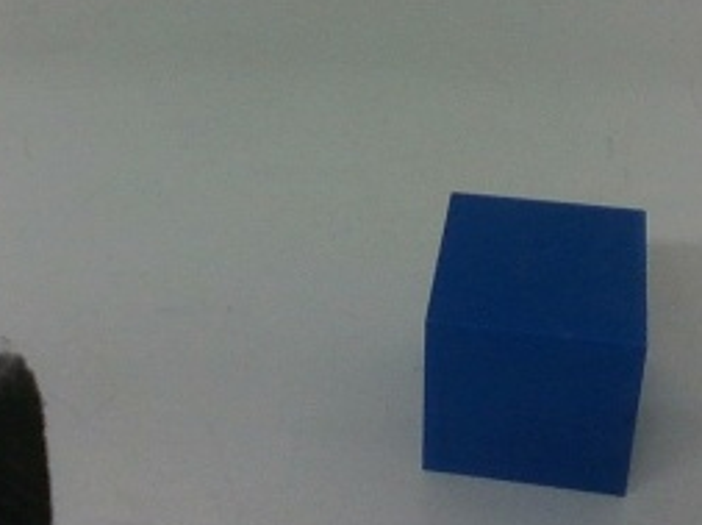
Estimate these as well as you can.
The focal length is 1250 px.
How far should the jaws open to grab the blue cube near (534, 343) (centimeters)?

~4.8 cm

